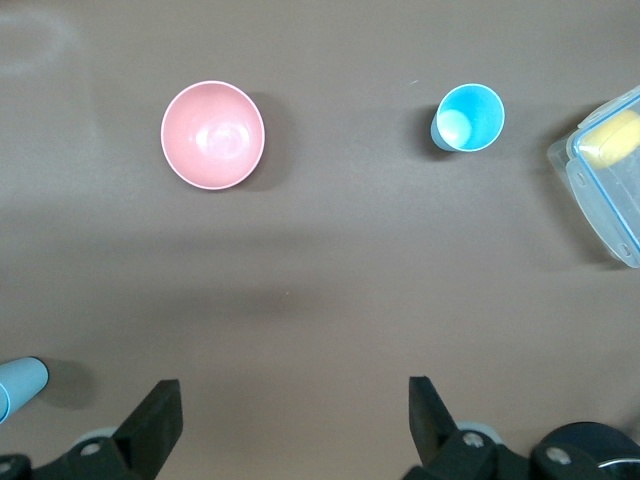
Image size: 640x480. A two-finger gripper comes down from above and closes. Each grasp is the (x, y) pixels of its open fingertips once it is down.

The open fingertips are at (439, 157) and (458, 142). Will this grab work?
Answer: Yes

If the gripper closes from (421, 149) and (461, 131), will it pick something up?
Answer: Yes

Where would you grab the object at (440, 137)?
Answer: [[428, 141], [447, 131]]

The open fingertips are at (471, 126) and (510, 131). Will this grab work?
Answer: Yes

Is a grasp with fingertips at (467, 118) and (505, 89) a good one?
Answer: Yes

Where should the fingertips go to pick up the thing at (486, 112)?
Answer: [[452, 84], [495, 143]]

